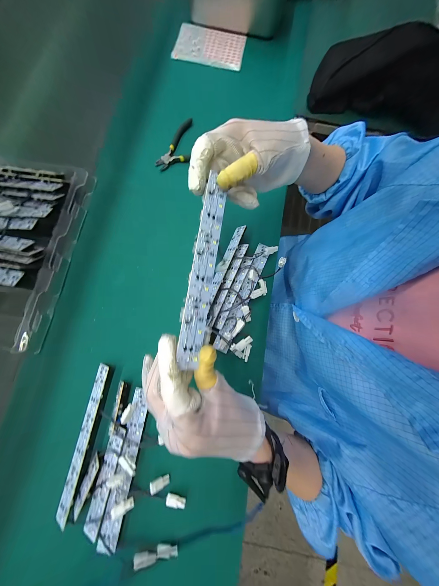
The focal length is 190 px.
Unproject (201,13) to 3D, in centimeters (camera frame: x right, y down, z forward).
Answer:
(-4.1, -62.7, 42.0)

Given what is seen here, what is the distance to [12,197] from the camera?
1.016ft

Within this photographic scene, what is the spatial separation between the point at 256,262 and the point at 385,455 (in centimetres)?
26.9

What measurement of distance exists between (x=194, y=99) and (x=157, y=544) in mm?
901

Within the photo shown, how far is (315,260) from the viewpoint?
0.287 metres

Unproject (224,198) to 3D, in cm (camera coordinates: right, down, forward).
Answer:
(0.5, -10.0, 19.7)

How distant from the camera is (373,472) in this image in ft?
0.596

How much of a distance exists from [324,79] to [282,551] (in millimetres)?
1801

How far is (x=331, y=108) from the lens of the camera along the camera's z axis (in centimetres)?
38.4

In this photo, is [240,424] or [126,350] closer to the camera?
[240,424]

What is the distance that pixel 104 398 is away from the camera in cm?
27.2

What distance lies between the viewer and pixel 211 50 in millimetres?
434

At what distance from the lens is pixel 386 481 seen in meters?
0.174

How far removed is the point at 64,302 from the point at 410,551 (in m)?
0.479

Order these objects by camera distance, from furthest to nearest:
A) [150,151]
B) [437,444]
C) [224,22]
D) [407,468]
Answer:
1. [150,151]
2. [224,22]
3. [407,468]
4. [437,444]

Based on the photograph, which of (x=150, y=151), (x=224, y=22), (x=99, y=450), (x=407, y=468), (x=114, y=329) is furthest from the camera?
(x=150, y=151)

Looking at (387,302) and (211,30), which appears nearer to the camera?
(387,302)

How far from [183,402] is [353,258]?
9.29 inches

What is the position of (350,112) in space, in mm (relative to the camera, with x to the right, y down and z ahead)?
(272, -373, 388)

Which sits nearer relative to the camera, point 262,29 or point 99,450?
point 99,450

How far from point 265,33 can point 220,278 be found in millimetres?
598

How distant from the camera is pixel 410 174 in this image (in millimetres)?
220

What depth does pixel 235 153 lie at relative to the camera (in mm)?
200
